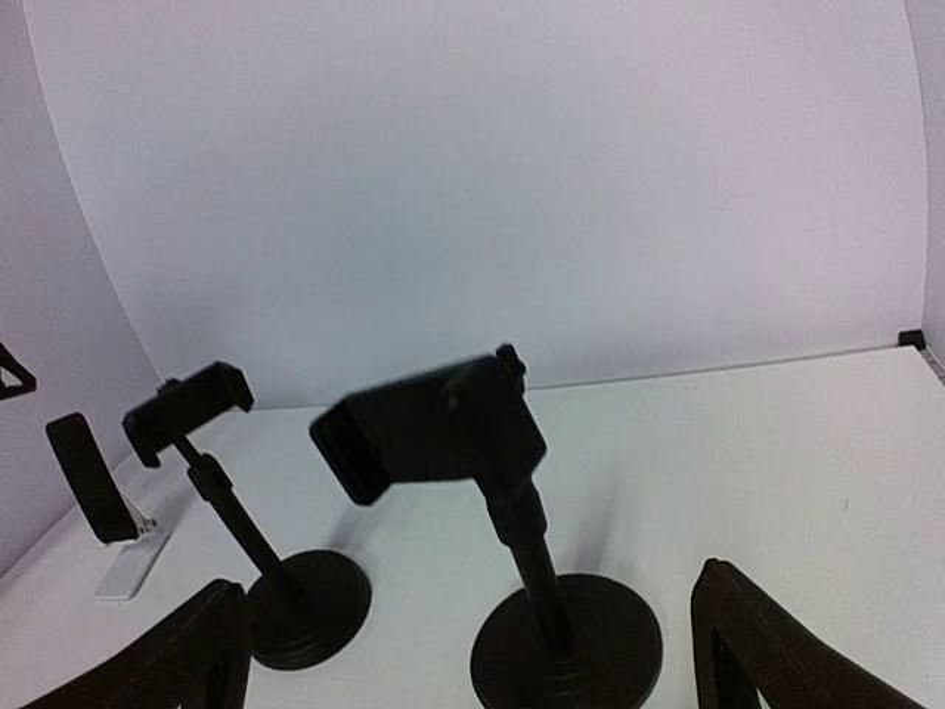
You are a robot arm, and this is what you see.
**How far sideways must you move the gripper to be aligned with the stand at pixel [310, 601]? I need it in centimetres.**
left 11.0 cm

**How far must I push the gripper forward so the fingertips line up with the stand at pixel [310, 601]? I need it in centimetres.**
16.1 cm

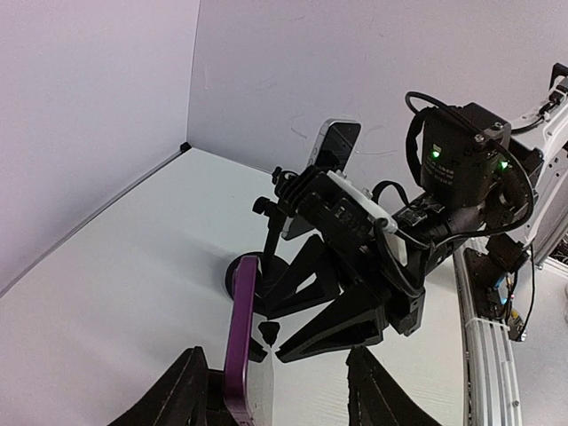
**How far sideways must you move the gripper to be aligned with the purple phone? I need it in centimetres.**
left 0.9 cm

